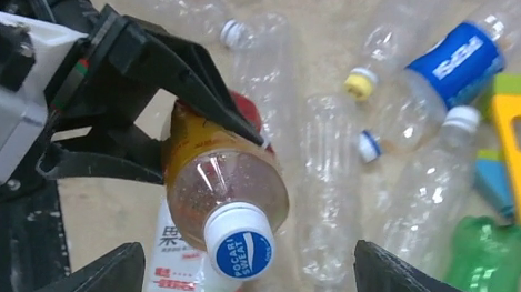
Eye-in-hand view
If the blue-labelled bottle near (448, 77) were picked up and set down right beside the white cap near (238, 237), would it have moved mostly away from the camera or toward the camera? Toward the camera.
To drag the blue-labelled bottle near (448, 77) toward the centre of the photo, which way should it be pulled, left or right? Left.
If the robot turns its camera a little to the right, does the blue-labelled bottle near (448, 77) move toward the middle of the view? Yes.
